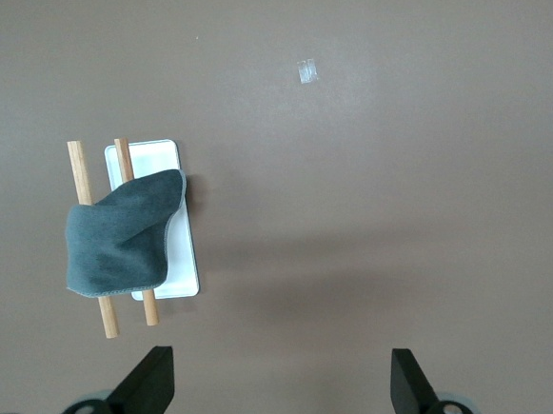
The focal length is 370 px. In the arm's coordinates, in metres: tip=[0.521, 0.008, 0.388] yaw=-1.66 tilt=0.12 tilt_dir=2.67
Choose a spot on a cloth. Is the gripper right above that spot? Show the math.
Cloth: pixel (115, 235)
Where the gripper would land: (312, 205)
Offset right in the image ≈ -0.224 m
Offset up in the image ≈ -0.009 m
Image right, in the arm's axes = (cos(yaw), sin(yaw)) = (cos(-1.66), sin(-1.66)) = (-0.089, -0.996)
Image up, in the arm's axes = (-sin(yaw), cos(yaw)) = (0.996, -0.089)
Move = offset right * image right + offset up * image up = -0.224 * (-0.089, -0.996) + (-0.009) * (0.996, -0.089) = (0.011, 0.224) m
New position = tip + move = (0.521, 0.008) + (0.011, 0.224) = (0.532, 0.232) m
Distance to move = sqrt(0.011^2 + 0.224^2) = 0.224 m
Lined up (within 0.02 m)? 0.224 >= 0.02, so no
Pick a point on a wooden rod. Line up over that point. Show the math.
Wooden rod: pixel (74, 147)
Where the gripper would land: (312, 205)
Offset right in the image ≈ -0.265 m
Offset up in the image ≈ 0.093 m
Image right, in the arm's axes = (cos(yaw), sin(yaw)) = (cos(-1.66), sin(-1.66)) = (-0.089, -0.996)
Image up, in the arm's axes = (-sin(yaw), cos(yaw)) = (0.996, -0.089)
Move = offset right * image right + offset up * image up = -0.265 * (-0.089, -0.996) + 0.093 * (0.996, -0.089) = (0.116, 0.256) m
New position = tip + move = (0.521, 0.008) + (0.116, 0.256) = (0.637, 0.264) m
Distance to move = sqrt(0.116^2 + 0.256^2) = 0.281 m
Already lined up (within 0.02 m)? 0.281 >= 0.02, so no
